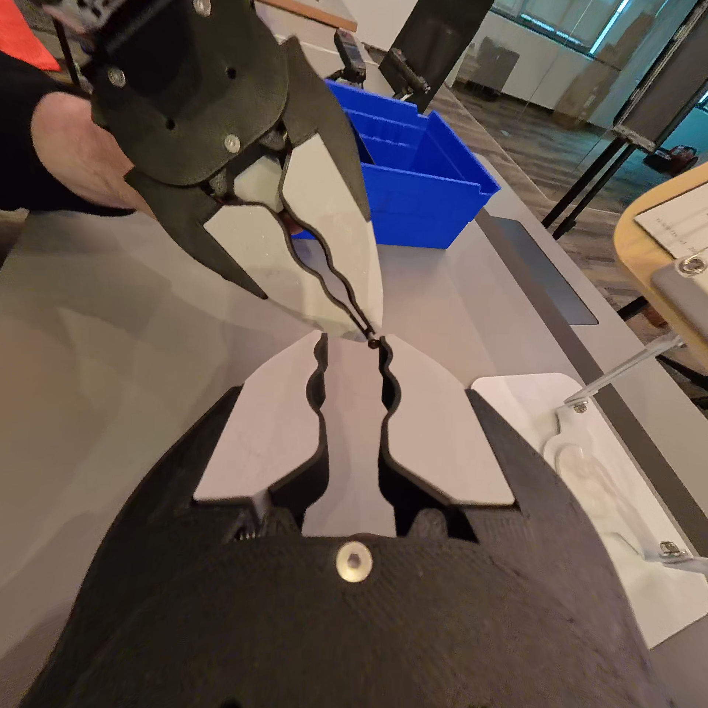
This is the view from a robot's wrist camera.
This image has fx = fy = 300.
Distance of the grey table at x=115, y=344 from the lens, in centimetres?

23.1

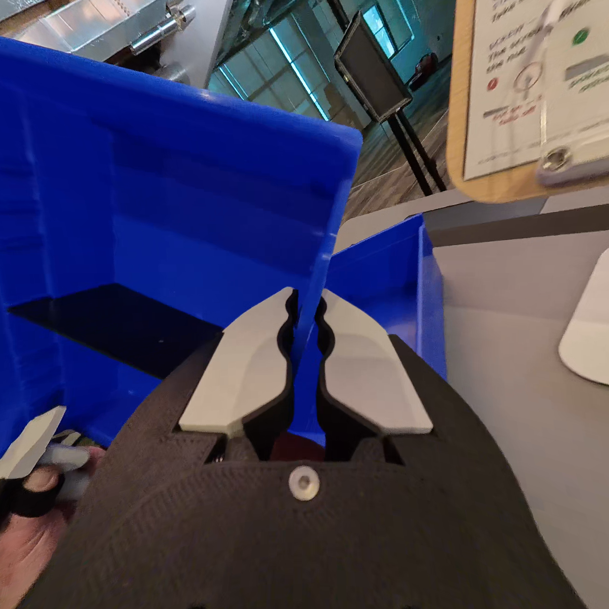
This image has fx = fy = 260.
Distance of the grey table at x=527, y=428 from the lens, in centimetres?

21.2

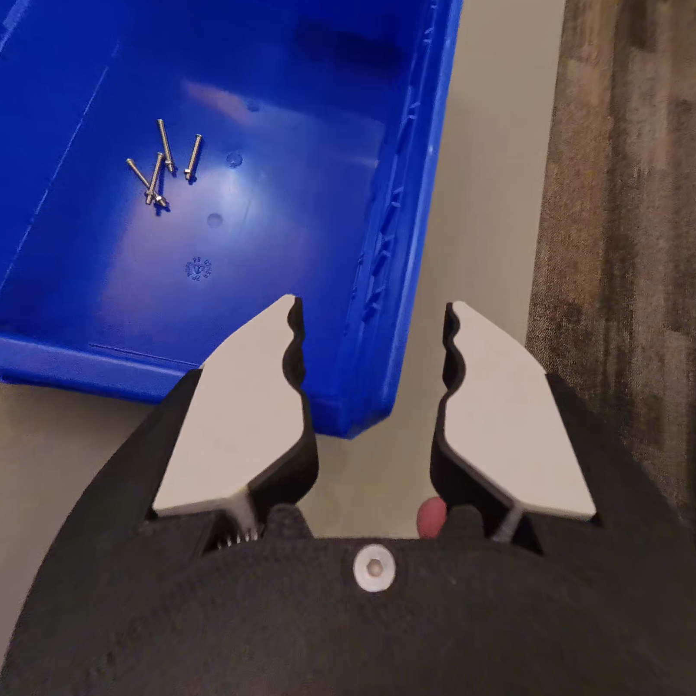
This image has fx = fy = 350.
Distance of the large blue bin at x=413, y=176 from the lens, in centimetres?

13.2

